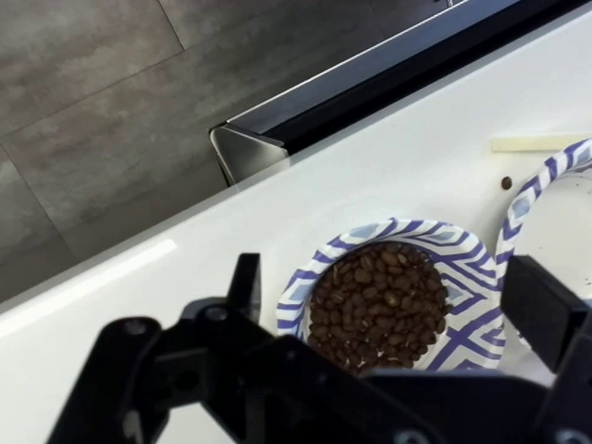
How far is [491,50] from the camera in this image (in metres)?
0.31

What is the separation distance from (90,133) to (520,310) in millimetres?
1056

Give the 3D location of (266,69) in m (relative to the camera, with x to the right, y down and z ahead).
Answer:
(-0.069, -0.359, 1.069)

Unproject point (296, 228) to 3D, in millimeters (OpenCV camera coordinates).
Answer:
(0, 4, 284)

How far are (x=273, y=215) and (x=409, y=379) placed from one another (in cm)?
19.3

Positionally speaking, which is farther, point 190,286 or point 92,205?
point 92,205

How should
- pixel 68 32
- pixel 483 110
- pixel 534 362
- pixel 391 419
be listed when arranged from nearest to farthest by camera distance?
pixel 391 419
pixel 483 110
pixel 534 362
pixel 68 32

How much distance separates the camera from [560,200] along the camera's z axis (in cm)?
31.8

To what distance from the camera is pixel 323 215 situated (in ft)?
0.94

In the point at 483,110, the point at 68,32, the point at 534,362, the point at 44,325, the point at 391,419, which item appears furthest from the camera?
the point at 68,32

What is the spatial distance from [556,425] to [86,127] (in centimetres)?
110.8

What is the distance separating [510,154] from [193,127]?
0.87 meters

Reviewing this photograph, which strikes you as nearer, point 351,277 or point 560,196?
point 351,277

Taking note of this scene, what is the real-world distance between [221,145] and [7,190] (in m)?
0.92

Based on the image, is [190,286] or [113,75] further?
[113,75]

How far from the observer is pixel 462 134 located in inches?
11.55

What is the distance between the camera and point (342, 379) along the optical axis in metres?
0.09

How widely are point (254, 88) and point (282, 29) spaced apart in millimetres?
150

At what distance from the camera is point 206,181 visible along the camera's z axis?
109.3 cm

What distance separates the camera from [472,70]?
0.29 m

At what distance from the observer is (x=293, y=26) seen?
41.75 inches

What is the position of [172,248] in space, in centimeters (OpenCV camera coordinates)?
(-7.4, 1.6, 27.1)

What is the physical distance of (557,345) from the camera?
12.7cm
